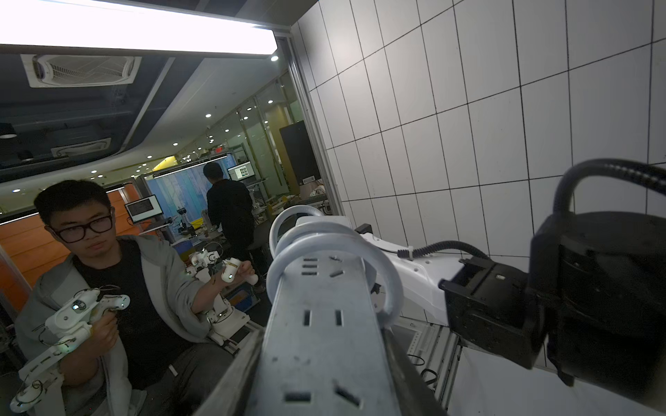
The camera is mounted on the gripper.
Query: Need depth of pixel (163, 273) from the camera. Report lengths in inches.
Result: 34.7
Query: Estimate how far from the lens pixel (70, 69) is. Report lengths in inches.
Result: 74.7
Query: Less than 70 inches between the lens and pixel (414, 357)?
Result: yes
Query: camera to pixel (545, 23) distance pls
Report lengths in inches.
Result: 14.7
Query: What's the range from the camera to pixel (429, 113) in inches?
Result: 20.6
